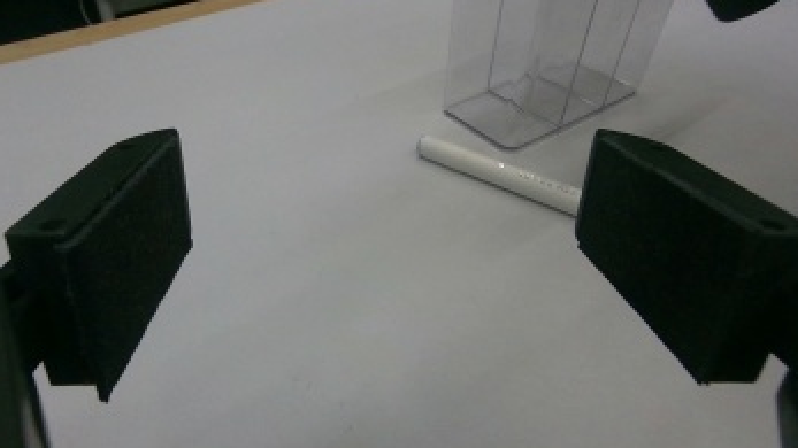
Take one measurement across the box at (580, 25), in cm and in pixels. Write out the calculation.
Actual span ≈ 13.6 cm
Edge pixels: (449, 52), (670, 8)
Span in pixels = √((670 − 449)² + (52 − 8)²) = 225 px
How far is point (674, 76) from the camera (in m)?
0.364
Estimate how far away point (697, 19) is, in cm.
45.7
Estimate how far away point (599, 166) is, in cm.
8.5
